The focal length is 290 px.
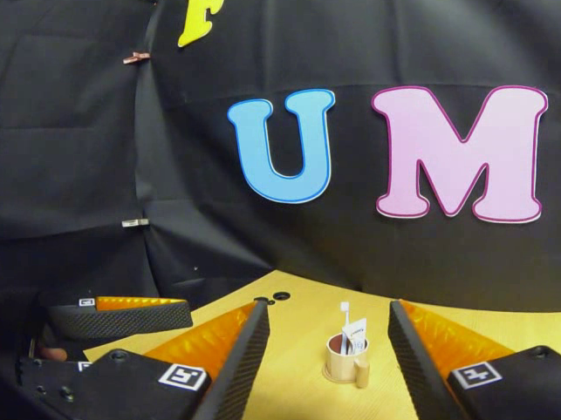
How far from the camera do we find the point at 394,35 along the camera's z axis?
446 millimetres

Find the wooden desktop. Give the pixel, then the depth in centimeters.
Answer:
[508,336], 42.7 centimeters

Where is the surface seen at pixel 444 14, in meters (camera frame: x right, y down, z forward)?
(0.318, -0.452, 0.362)

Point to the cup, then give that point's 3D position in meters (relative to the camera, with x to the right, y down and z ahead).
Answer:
[342, 363], at (0.102, 0.336, 0.450)

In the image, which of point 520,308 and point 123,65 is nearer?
point 520,308

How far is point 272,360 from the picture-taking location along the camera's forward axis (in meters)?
0.559

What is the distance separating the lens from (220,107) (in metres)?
0.782

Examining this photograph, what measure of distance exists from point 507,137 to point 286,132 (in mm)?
512

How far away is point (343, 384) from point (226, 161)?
755mm

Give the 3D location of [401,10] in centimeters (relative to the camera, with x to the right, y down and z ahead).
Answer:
(24.1, -48.3, 41.2)

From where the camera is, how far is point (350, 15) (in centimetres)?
48.5

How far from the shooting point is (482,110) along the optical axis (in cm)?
39.7

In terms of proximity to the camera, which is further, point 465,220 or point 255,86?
point 255,86

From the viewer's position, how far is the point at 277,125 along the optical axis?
0.692 m

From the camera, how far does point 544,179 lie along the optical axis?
35.0cm

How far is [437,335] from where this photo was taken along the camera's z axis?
10.0cm

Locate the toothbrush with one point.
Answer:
(344, 325)

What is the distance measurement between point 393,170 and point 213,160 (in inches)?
23.28

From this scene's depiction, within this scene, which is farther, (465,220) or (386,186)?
(386,186)

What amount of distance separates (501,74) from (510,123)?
0.371 ft
